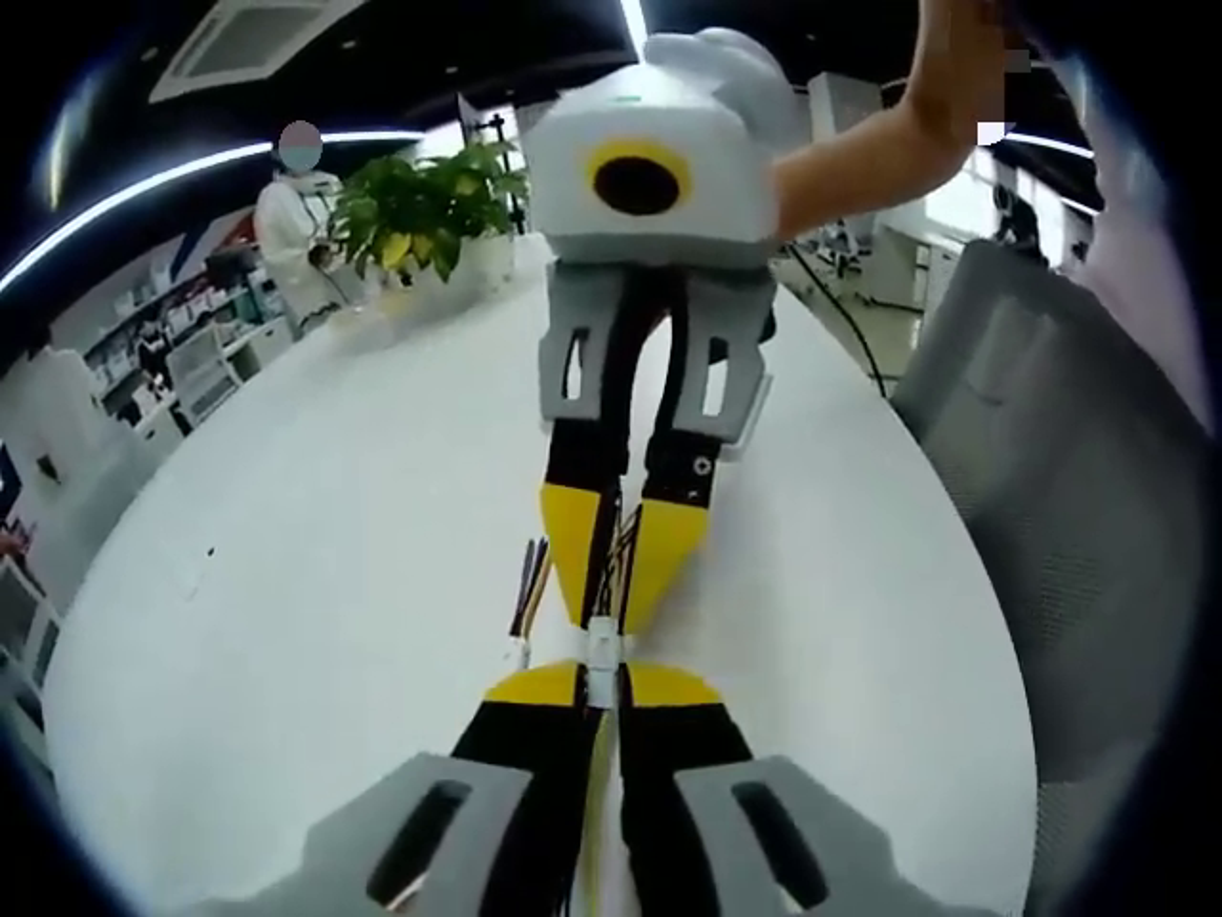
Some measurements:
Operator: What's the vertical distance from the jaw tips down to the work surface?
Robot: Approximately 4.3 cm
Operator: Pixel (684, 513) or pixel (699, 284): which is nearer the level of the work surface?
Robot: Pixel (684, 513)
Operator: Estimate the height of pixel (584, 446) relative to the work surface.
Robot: Approximately 8.5 cm
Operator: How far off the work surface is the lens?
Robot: Approximately 16.1 cm
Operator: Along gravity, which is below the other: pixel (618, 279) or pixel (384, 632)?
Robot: Pixel (384, 632)
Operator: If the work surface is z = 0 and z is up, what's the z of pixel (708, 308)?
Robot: Approximately 11.9 cm
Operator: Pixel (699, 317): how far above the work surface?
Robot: Approximately 11.6 cm
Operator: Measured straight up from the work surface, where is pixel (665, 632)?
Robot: Approximately 0.0 cm
